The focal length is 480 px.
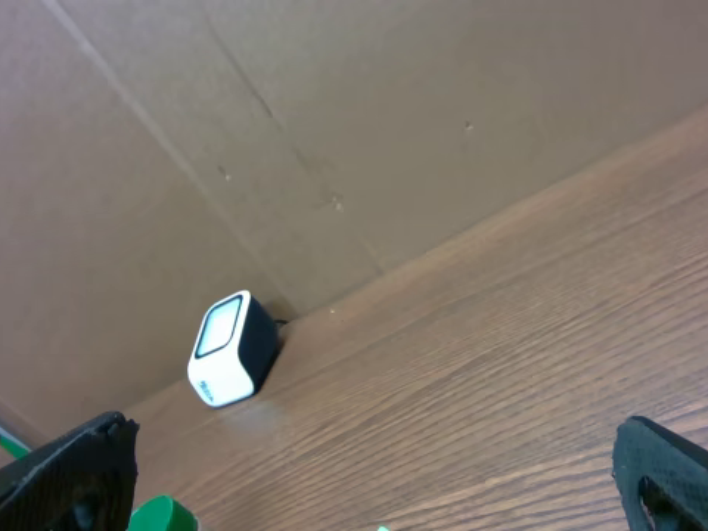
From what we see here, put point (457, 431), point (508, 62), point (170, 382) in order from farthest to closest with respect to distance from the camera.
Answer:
point (170, 382) > point (508, 62) > point (457, 431)

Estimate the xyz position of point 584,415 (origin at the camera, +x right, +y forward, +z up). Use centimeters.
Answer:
(14.6, 29.1, -9.4)

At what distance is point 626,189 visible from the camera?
46.8 centimetres

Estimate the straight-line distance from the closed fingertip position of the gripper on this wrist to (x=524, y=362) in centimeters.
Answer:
29.7

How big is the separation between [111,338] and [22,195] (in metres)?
0.254

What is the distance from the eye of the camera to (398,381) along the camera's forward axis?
43.9cm

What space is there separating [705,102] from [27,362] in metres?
1.086

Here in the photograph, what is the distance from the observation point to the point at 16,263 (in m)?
0.762

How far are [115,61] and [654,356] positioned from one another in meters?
0.636

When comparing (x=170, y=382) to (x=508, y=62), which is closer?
(x=508, y=62)

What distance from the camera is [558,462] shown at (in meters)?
0.277

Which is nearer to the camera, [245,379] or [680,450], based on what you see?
[680,450]

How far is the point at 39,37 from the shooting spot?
0.588 meters

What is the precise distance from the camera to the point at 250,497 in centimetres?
43.2

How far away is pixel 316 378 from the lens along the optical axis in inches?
21.20

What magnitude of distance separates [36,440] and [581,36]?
115.0cm

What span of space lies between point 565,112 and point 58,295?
0.783m

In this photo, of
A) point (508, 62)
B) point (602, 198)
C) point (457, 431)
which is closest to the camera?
point (457, 431)

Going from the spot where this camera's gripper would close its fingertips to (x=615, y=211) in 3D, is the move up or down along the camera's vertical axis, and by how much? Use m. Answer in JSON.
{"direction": "up", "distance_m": 0.087}

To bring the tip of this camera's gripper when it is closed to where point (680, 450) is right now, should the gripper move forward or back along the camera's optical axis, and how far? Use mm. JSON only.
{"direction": "back", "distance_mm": 22}

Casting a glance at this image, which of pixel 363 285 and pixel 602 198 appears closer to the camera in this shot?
pixel 602 198

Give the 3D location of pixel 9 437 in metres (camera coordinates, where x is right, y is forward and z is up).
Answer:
(-0.672, 0.981, -0.337)

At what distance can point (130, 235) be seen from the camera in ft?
2.312

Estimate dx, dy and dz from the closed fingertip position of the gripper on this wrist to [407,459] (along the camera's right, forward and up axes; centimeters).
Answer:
(3.4, 25.9, -11.0)

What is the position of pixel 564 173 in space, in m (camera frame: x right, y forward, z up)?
(0.258, 0.567, 0.113)

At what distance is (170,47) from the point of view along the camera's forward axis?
57.0 cm

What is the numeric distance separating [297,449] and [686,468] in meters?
0.417
